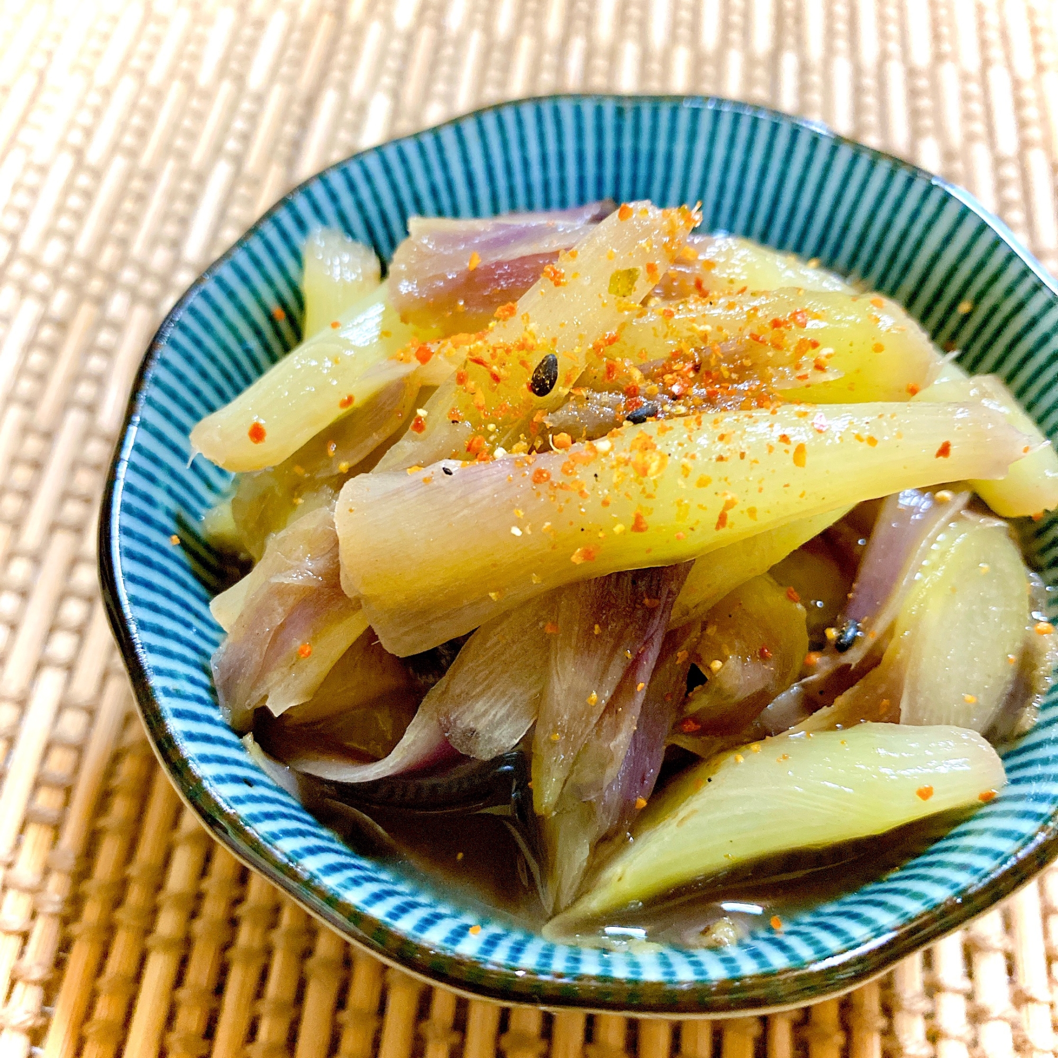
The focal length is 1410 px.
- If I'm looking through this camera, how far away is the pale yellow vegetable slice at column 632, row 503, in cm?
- 11.8 cm.
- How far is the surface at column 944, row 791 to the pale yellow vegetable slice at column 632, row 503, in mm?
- 37 mm.
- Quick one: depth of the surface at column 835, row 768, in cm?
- 12.2 cm.
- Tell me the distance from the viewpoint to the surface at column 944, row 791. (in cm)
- 12.1 cm.
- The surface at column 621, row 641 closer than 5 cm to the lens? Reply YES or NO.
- NO.
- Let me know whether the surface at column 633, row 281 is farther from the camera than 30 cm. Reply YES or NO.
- NO.
